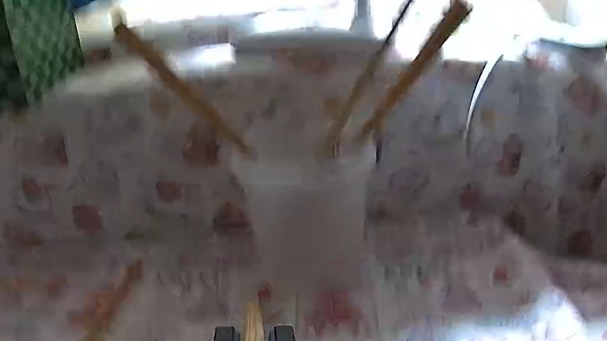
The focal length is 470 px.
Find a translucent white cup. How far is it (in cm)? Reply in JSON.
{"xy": [305, 203], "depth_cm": 28.4}
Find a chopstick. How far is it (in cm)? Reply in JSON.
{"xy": [456, 11], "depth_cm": 21.0}
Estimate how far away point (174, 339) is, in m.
0.30
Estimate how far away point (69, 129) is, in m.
0.37
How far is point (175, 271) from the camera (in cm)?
37.0
